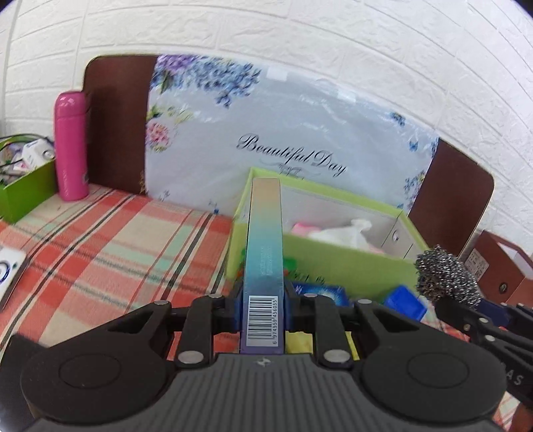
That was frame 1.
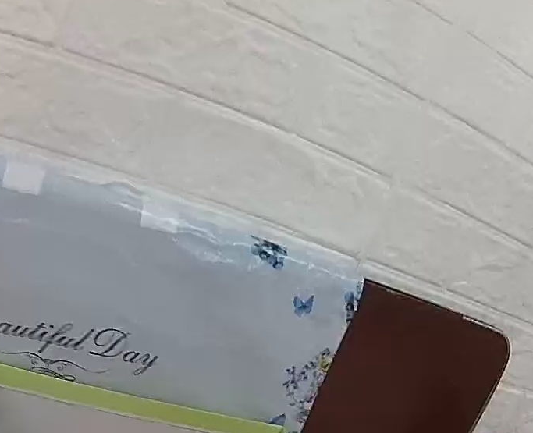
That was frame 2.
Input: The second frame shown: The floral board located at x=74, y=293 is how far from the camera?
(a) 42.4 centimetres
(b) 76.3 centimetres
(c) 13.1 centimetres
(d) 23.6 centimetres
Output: a
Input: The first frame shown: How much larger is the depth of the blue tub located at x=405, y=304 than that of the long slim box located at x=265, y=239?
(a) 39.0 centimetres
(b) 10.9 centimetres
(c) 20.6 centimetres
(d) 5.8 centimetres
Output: b
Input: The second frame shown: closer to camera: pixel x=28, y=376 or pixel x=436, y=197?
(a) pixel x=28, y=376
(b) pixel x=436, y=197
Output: a
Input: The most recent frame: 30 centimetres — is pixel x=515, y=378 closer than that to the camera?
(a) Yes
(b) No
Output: b
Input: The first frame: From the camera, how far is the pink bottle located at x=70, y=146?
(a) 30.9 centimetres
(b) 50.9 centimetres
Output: a
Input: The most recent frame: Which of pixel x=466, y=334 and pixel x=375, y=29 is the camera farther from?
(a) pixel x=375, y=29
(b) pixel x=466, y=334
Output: b
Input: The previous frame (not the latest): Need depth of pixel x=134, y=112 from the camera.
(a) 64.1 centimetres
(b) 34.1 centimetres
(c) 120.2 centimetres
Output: b
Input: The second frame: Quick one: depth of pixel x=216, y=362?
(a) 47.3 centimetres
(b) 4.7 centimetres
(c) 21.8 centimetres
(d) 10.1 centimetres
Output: a
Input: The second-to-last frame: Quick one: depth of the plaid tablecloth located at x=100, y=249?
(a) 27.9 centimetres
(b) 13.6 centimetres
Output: a
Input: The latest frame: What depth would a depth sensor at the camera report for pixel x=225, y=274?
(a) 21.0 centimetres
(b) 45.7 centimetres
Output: b
